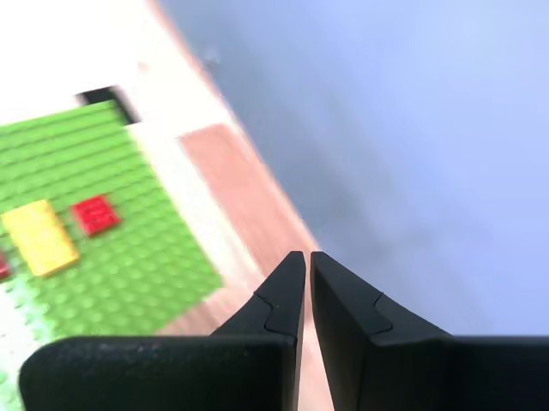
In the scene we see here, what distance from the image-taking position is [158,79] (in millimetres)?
454

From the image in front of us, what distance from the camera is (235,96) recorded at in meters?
1.300

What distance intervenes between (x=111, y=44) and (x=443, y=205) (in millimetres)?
810

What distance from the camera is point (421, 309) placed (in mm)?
1070

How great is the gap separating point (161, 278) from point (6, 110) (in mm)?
241

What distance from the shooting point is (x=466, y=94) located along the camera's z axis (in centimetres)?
73.6

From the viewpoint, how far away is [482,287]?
0.892 metres

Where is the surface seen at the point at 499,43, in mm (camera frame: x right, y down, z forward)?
(430, -319, 657)

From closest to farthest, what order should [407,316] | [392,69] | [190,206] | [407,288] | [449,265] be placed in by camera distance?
[407,316], [190,206], [392,69], [449,265], [407,288]

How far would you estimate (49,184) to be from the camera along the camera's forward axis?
1.126 feet

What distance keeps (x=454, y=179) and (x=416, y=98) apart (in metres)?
0.221

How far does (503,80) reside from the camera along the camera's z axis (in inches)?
26.66

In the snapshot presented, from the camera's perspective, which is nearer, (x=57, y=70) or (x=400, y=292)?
(x=57, y=70)

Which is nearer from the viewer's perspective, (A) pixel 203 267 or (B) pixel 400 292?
(A) pixel 203 267

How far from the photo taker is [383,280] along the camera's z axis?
44.78 inches

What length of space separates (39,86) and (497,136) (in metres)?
0.818

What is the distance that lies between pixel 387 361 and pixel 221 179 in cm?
40.4

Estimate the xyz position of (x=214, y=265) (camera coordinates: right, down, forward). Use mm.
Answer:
(-77, 70, 394)

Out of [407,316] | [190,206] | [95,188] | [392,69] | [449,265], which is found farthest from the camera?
[449,265]

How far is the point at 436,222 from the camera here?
35.97 inches

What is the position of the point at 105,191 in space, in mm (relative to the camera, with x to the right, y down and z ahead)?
(-188, -15, 364)

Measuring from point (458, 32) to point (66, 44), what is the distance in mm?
715

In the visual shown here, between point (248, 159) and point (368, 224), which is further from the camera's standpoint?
point (368, 224)
